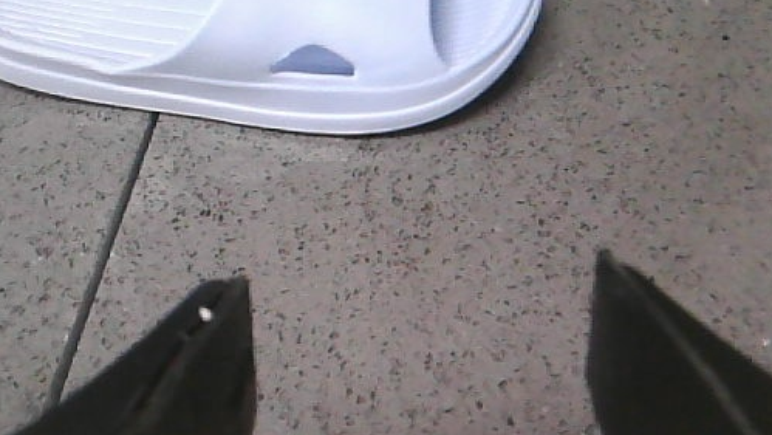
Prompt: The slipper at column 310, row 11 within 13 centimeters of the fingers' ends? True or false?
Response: false

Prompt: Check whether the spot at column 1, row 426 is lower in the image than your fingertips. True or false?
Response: true

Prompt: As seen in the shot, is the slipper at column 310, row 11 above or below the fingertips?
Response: above

